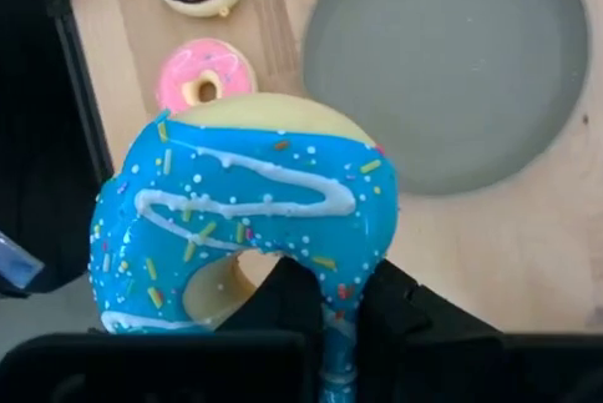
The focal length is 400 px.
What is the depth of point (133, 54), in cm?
34.6
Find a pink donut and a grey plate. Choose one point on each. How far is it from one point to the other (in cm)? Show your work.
Pink donut: at (206, 61), depth: about 31.1 cm
Grey plate: at (444, 49), depth: about 30.4 cm
Gap in the image plane: about 18.2 cm
Depth gap = 31.1 - 30.4 = 0.7 cm
Total distance = sqrt(gap in the image plane^2 + depth gap^2) = sqrt(18.2^2 + 0.7^2) = 18.2 cm
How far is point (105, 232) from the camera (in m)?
0.087
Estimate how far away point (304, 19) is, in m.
0.321
